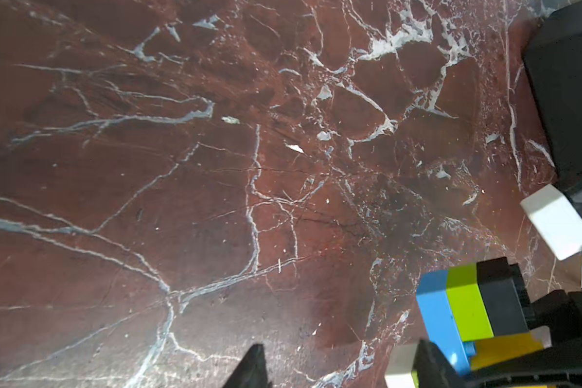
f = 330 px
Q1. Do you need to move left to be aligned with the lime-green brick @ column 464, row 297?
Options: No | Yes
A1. No

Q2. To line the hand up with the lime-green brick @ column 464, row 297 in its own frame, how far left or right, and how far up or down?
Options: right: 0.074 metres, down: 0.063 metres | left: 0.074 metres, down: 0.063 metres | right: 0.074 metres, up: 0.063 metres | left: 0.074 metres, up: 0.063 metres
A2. right: 0.074 metres, down: 0.063 metres

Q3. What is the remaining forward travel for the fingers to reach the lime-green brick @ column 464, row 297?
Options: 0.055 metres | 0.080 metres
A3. 0.080 metres

